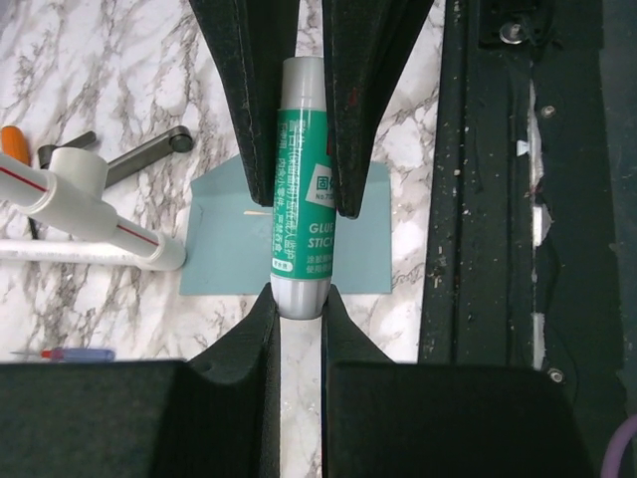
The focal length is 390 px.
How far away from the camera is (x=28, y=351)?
0.434 meters

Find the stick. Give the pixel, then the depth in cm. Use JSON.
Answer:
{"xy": [299, 294], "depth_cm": 11.6}

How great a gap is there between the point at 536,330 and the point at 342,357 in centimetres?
29.6

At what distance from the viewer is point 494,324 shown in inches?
12.92

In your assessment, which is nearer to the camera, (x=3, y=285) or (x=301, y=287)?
(x=301, y=287)

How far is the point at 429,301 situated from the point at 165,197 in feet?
1.027

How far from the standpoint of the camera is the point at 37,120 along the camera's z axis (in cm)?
54.6

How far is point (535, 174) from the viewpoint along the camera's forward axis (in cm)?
35.5

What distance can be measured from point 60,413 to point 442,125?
0.416 m

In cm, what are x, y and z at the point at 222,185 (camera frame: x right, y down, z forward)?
(-11.1, -6.5, 43.5)

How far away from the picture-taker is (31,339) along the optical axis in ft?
1.438

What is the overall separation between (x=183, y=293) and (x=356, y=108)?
360mm

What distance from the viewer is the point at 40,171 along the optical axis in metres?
0.256

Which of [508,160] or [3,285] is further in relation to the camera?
[3,285]

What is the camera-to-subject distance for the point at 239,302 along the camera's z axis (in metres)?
0.390

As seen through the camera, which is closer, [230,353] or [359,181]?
[230,353]

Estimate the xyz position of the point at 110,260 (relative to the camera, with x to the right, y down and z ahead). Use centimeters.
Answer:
(-22.6, 1.8, 41.4)

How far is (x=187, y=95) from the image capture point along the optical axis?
0.490 metres
